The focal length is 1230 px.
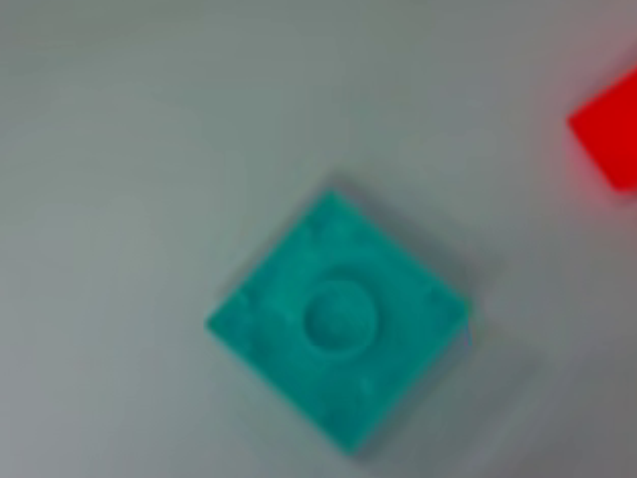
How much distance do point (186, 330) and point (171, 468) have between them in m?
0.024

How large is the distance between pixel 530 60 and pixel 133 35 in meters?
0.073

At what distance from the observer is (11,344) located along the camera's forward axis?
215mm

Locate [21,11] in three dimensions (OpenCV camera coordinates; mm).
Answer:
(-57, -44, 231)

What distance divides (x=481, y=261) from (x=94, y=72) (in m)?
0.079

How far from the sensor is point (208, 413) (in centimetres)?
21.1

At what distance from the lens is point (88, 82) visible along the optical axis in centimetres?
22.7

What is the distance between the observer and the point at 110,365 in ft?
0.701

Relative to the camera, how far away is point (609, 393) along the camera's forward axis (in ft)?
0.696

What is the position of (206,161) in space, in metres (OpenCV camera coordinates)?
(-0.020, -0.014, 0.223)

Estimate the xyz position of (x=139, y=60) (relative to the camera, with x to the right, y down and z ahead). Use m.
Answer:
(-0.034, -0.034, 0.228)

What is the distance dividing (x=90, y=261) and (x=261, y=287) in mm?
32

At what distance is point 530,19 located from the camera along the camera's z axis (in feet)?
0.752

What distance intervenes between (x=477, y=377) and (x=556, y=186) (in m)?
0.037

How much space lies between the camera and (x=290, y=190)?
0.221 meters

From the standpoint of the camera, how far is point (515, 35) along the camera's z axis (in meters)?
0.228

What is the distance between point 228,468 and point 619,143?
0.281ft

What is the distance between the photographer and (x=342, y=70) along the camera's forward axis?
227 mm
